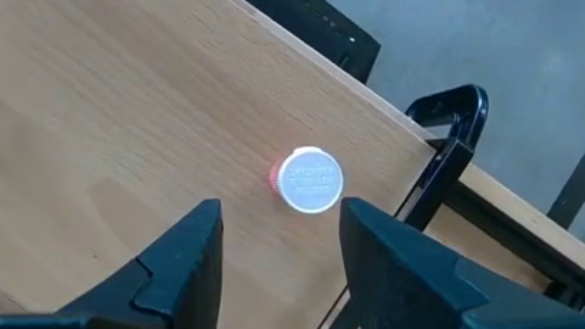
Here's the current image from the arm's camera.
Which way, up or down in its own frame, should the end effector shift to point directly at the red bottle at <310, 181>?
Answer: down
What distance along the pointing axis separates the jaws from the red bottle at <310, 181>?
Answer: around 7.5 cm
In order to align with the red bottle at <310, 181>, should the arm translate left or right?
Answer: right
